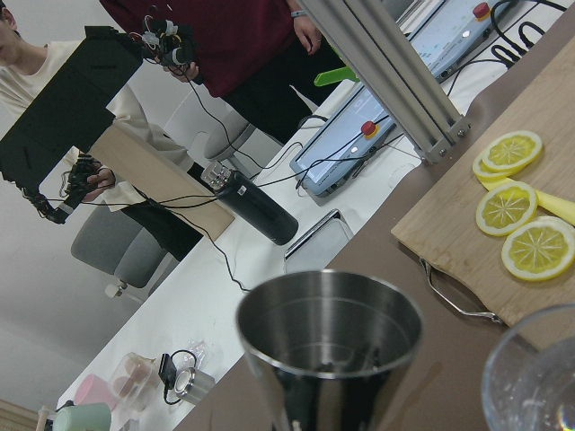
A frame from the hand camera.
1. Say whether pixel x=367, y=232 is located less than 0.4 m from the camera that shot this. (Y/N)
N
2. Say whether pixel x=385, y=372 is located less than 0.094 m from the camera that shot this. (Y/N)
N
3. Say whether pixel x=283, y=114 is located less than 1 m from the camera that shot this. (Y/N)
N
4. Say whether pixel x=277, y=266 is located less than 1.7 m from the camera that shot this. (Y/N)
Y
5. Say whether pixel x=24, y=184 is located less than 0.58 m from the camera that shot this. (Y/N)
N
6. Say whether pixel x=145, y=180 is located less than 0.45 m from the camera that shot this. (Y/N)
N
